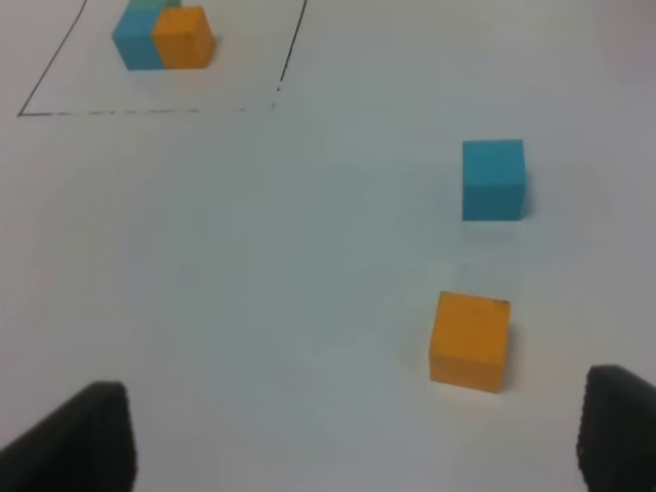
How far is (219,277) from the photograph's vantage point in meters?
0.448

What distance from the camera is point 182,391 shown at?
0.396 meters

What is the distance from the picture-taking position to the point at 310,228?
463mm

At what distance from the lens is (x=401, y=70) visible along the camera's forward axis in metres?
0.560

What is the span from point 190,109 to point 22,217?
17.3cm

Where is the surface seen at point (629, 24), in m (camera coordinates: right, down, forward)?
(0.269, -0.200, 0.551)

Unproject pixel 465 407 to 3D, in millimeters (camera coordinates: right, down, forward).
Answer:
(81, 91, 360)

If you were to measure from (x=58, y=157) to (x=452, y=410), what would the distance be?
1.343 feet

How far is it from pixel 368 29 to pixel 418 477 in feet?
1.417

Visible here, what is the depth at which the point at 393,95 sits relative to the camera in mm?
541

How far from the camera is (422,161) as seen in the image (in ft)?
1.598

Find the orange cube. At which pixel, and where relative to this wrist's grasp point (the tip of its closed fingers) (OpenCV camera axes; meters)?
[469, 341], offset (0.076, 0.021, 0.226)

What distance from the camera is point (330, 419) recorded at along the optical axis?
1.208 ft

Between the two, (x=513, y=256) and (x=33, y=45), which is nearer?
(x=513, y=256)

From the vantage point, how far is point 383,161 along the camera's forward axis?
49.5 centimetres

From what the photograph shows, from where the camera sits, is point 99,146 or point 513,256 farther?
point 99,146

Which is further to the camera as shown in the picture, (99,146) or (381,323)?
(99,146)

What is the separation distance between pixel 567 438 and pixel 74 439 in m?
0.307
